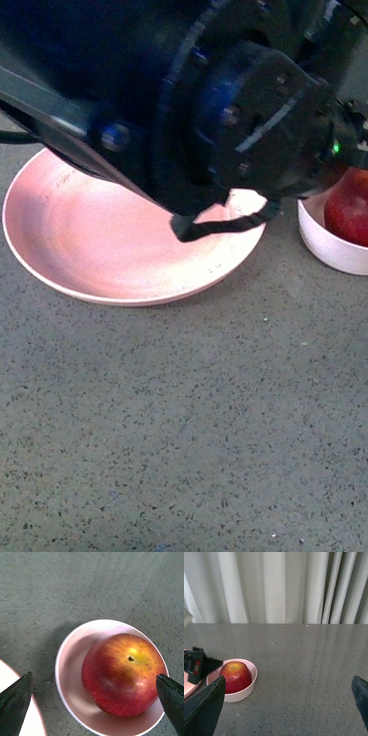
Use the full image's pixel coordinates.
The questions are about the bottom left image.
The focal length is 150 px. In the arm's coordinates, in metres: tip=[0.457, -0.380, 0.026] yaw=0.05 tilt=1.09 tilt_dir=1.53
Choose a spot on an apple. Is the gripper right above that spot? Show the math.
Apple: at (121, 674)
Where the gripper would land: (72, 702)
Error right in the picture ≈ 0.029 m
Error up in the picture ≈ 0.011 m
Picture right, in the arm's axes = (cos(yaw), sin(yaw)) = (cos(0.05), sin(0.05)) = (0.999, 0.050)
Picture up, in the arm's axes = (-sin(yaw), cos(yaw)) = (-0.050, 0.999)
Move = error right · picture right + error up · picture up = 0.029 · (0.999, 0.050) + 0.011 · (-0.050, 0.999) = (0.028, 0.012) m
New position = tip + move = (0.457, -0.380) + (0.028, 0.012) = (0.485, -0.368) m
Length of the move = √(0.028² + 0.012²) = 0.030 m
Lined up (within 0.02 m)? 0.030 ≥ 0.02, so no
